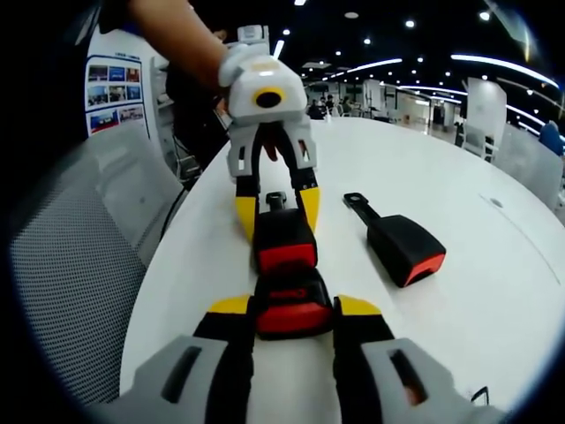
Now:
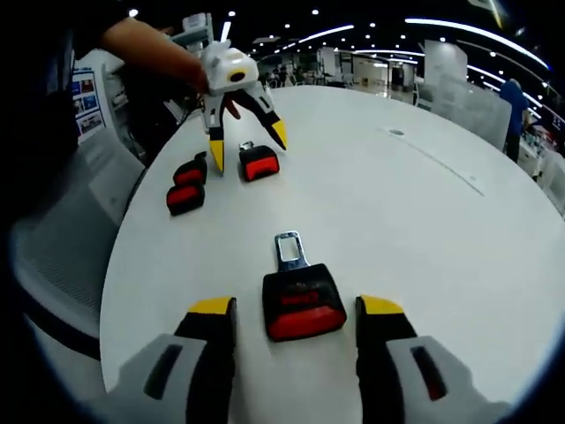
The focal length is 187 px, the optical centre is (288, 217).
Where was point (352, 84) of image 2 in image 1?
[396, 120]
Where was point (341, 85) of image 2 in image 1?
[386, 120]
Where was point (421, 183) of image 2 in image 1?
[528, 278]
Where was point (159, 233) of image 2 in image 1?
hidden
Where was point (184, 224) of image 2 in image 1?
[289, 368]
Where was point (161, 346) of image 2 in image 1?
on the gripper
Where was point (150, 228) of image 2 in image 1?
hidden
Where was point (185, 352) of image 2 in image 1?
on the gripper
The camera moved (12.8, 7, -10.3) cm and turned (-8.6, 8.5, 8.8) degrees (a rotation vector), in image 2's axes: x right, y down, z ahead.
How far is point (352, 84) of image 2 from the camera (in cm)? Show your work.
Match in image 1: (396, 120)
Lens distortion: too large to triangulate
Depth by eye ≈ 458.0 cm
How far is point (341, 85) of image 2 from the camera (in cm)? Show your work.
Match in image 1: (386, 120)
Lens distortion: too large to triangulate
Depth by eye ≈ 429.6 cm
